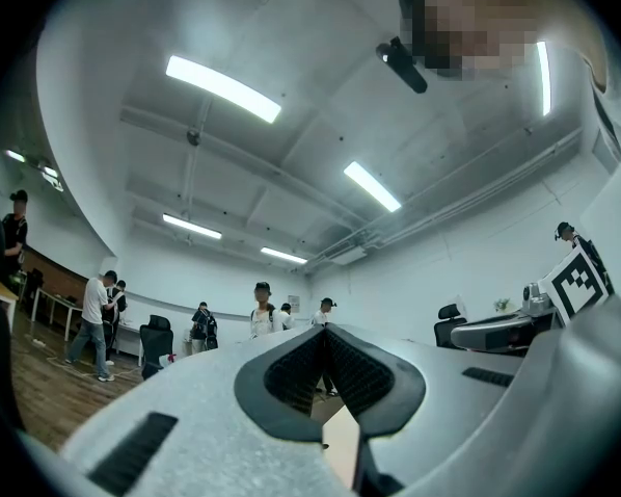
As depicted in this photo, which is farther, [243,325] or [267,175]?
[243,325]

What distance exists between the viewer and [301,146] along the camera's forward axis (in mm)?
2245

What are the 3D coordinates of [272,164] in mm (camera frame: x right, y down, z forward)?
(-605, -1310, 2271)

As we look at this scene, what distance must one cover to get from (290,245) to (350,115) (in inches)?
125.54

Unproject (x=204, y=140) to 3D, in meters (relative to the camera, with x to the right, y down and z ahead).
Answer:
(-1.643, -1.627, 1.878)

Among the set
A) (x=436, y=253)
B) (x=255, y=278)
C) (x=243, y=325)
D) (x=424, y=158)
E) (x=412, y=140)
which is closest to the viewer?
(x=412, y=140)

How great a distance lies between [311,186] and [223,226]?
2112 millimetres

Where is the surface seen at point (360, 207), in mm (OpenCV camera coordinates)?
(1151, -946, 3430)

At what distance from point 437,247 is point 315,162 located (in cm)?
295.3

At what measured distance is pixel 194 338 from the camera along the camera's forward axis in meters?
2.467

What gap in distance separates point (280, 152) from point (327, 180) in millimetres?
996

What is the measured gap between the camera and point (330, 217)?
10.624 ft

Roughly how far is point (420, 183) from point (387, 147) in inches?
48.56

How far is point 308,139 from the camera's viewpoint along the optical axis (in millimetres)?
2155

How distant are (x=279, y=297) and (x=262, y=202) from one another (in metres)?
3.009

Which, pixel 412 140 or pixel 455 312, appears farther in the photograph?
pixel 412 140

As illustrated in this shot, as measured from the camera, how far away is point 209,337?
2611mm

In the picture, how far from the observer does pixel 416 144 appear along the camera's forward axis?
2.070m

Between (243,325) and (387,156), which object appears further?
(243,325)

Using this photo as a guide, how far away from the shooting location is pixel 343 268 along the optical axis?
15.153 feet

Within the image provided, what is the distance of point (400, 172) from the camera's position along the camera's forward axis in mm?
2590

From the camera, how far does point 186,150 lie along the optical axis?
1910 millimetres

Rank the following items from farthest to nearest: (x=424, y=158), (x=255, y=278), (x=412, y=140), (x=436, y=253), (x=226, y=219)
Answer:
1. (x=255, y=278)
2. (x=226, y=219)
3. (x=436, y=253)
4. (x=424, y=158)
5. (x=412, y=140)
